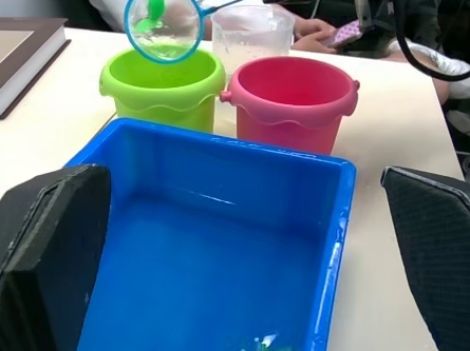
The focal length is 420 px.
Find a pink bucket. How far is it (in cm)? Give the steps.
Location: (292, 109)
Edges: (227, 90), (351, 113)
Apparent size = sqrt((351 - 227)^2 + (113 - 90)^2) = 126 px
Actual size: about 10.6 cm
Depth = focal length * actual size / apparent size = 420 * 10.6 / 126 = 35.3 cm
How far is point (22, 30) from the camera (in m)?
0.63
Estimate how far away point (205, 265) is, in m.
0.31
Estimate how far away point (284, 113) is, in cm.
32.5
